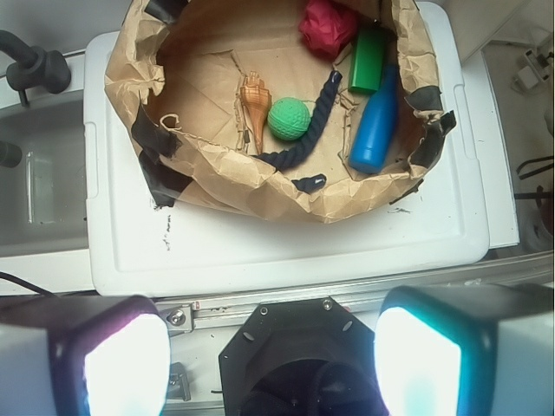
Operator: Could you estimate how far the surface at x=47, y=218 is from the camera? I need it in meters. Tell me briefly.
Robot: About 0.311 metres.
Operator: Give a pixel on a shell, and its distance along the optical axis in meters.
Robot: x=252, y=101, 0.268 metres
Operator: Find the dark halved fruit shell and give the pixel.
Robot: I'd need a view that shows the dark halved fruit shell, and this one doesn't.
Operator: I want the depth gap: how far behind the surface at x=362, y=150 is the surface at x=100, y=95? I need it in meters. Tell me briefly.
Robot: About 0.041 metres.
